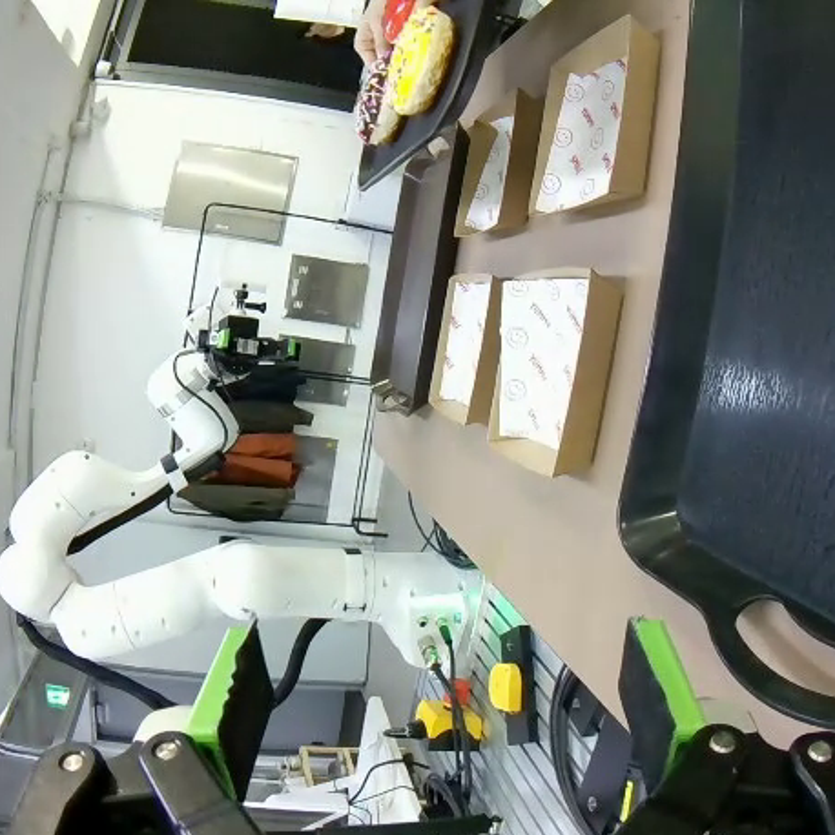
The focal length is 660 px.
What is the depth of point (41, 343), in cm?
391.8
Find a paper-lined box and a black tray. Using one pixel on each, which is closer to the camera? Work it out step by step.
Paper-lined box: pixel (558, 314), depth ~ 47.9 cm
Black tray: pixel (817, 469), depth ~ 25.4 cm
Comparison: 25.4 < 47.9
Closer to the camera: black tray
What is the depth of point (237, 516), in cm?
439.1
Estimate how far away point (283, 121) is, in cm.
418.6
